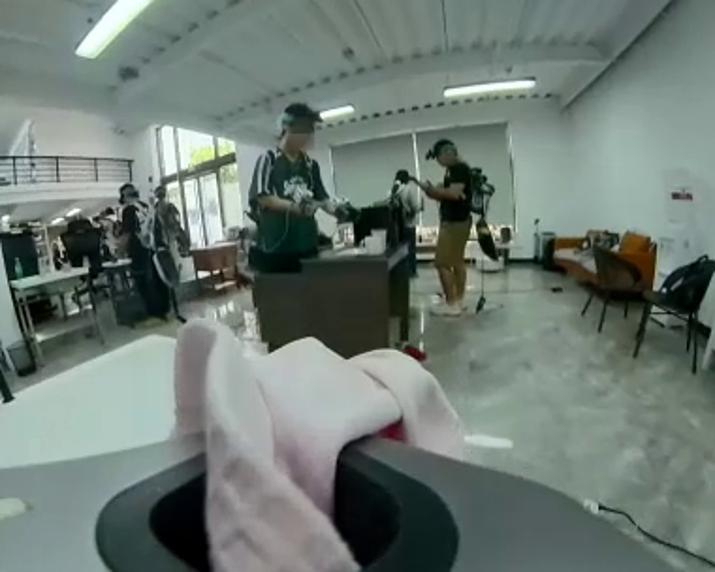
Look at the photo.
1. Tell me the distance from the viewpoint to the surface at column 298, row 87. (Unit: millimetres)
Roughly 3217 mm from the viewpoint.
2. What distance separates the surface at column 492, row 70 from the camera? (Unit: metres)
The depth is 2.849 m.
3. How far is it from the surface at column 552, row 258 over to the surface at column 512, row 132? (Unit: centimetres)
Looks like 202.4 cm.
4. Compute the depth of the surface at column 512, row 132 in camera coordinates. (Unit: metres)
Somewhere near 4.125 m.
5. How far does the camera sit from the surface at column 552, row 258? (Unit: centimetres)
Roughly 413.1 cm.
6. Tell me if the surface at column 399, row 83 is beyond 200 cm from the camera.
yes
